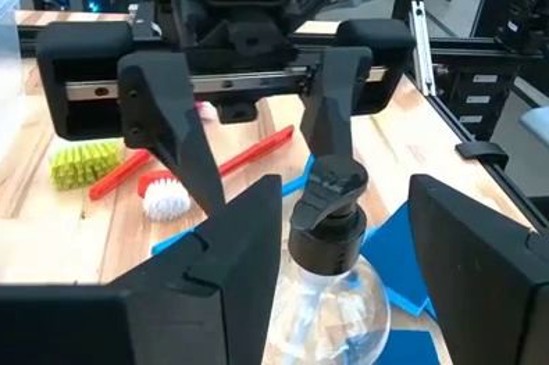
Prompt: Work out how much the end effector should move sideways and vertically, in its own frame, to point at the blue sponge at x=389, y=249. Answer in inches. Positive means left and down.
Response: -2.2, 6.7

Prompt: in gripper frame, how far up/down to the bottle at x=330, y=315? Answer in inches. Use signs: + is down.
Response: 3.4

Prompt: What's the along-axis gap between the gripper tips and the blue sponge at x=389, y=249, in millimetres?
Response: 213

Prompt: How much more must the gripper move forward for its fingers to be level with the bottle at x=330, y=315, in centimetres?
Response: 5.1

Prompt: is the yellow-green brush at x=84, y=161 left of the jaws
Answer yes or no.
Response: yes

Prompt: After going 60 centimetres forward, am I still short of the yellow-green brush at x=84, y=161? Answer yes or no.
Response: no

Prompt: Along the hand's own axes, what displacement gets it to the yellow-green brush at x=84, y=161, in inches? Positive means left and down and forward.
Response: 8.5, 4.8, 10.8

